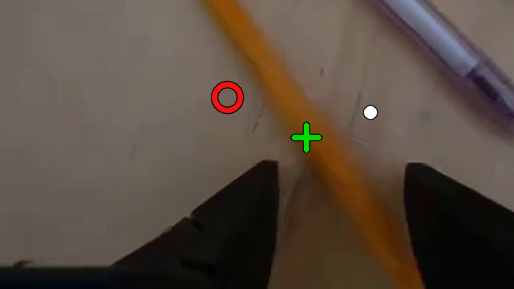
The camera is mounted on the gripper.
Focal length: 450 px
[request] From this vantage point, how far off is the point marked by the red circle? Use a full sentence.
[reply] The point marked by the red circle lies at roughly 118 mm from the camera.
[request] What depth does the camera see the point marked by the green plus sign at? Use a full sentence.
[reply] Along the camera's viewing axis, the point marked by the green plus sign is 114 mm out.
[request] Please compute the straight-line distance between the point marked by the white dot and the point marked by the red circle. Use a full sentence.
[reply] The estimated distance from the point marked by the red circle to the point marked by the white dot is 38 mm.
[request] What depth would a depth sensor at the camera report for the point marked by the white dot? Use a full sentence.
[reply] The point marked by the white dot appears at a camera distance of 116 mm.
